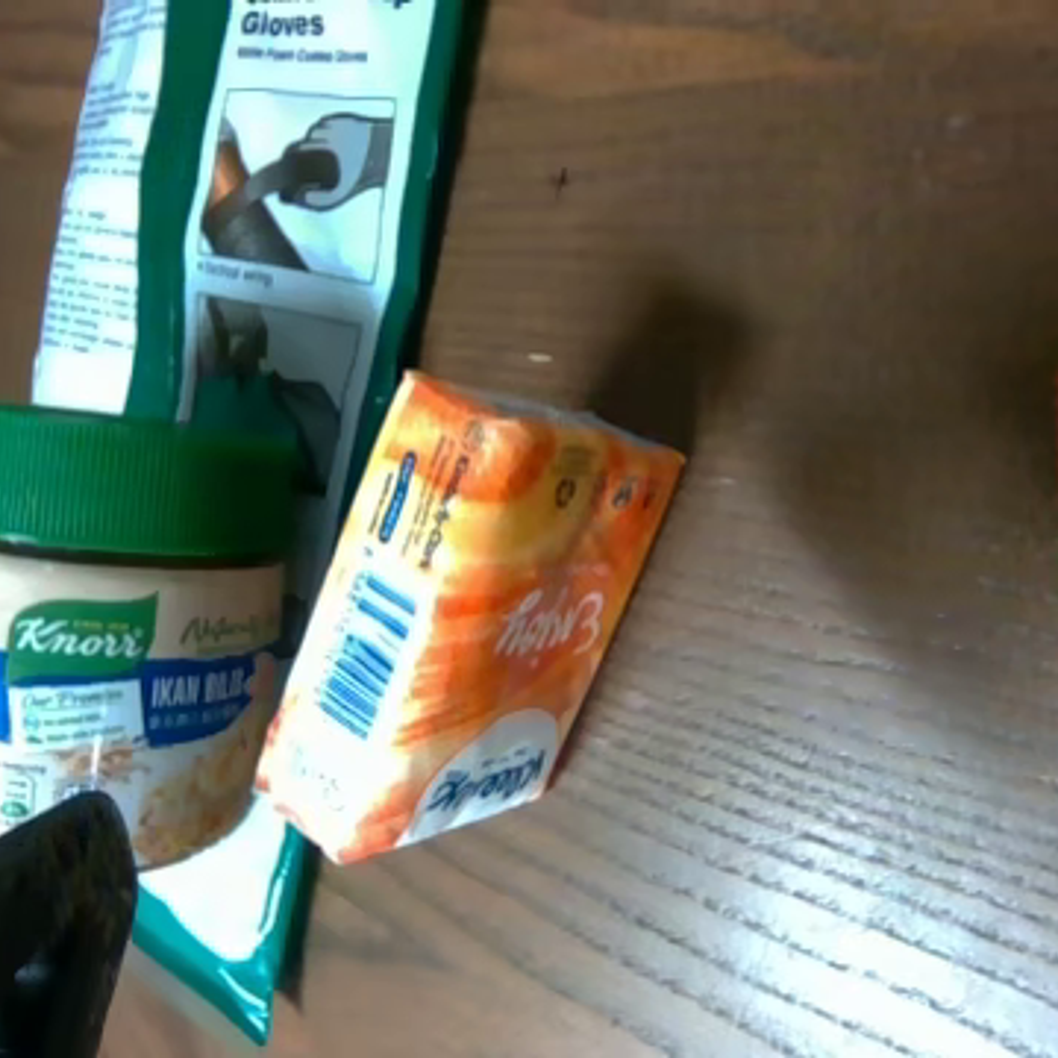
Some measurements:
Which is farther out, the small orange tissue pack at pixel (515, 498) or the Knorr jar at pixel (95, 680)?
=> the Knorr jar
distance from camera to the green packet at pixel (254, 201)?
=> 21.5 cm
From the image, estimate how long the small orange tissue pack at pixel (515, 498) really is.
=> 7.5 cm
